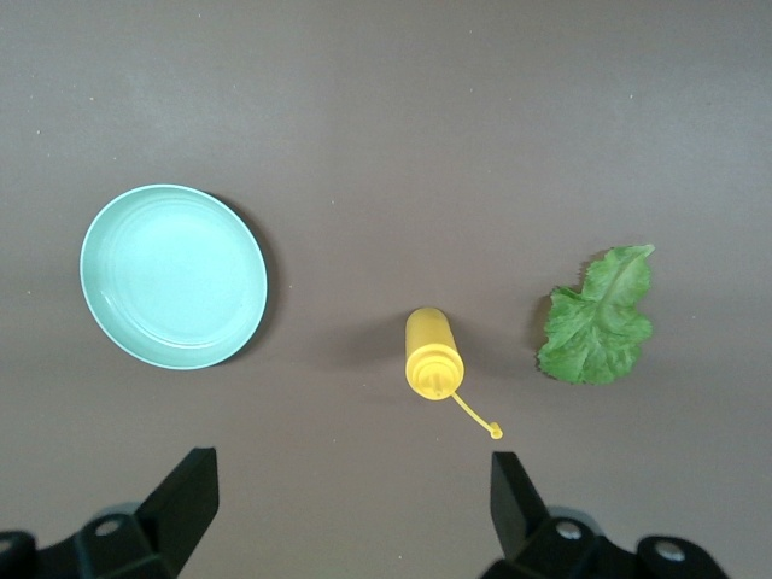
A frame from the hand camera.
Which side of centre, right or left, is the only one the part of the mint-green plate at (173, 275) is absent from?
right
If you average the pixel positions of the frilly green lettuce leaf at (598, 321) and the yellow squeeze bottle at (432, 352), is the result to the right or left of the frilly green lettuce leaf at (598, 321)?
left
Say someone nudges the mint-green plate at (173, 275) straight toward the middle of the picture. Would it slide left or right?
right
If this photo were flipped top-to-bottom, would the yellow squeeze bottle at (432, 352) be to the left or right of the frilly green lettuce leaf at (598, 321)?
left
